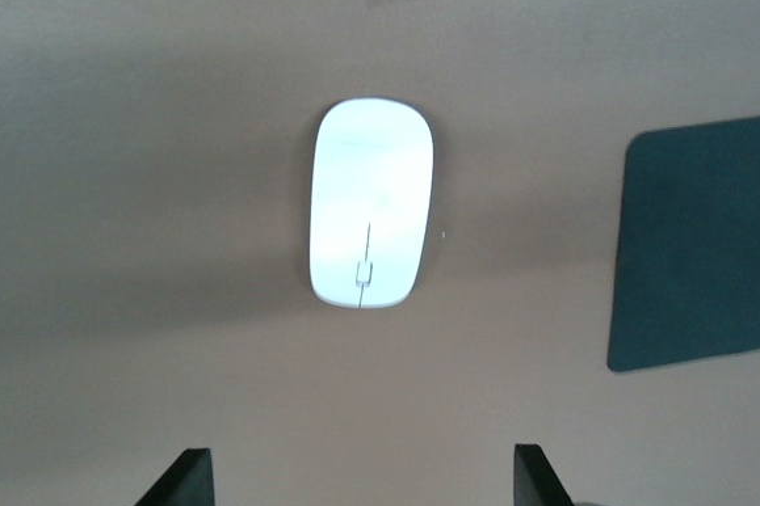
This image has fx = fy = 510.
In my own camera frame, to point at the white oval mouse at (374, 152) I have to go up.
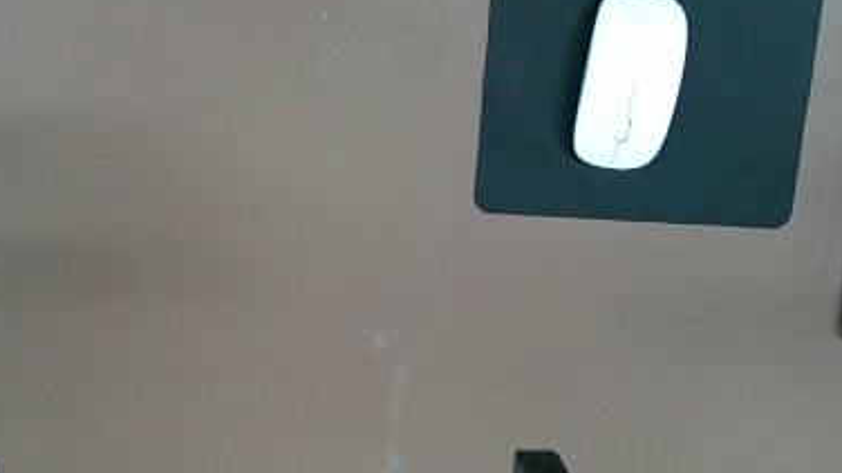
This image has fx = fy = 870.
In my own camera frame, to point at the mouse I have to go up.
